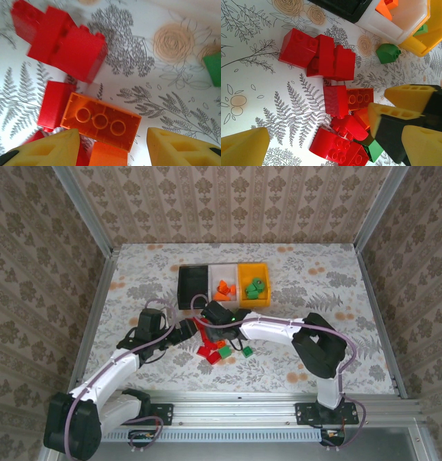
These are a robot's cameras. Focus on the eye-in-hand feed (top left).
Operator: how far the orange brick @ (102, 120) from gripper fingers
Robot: 27 millimetres
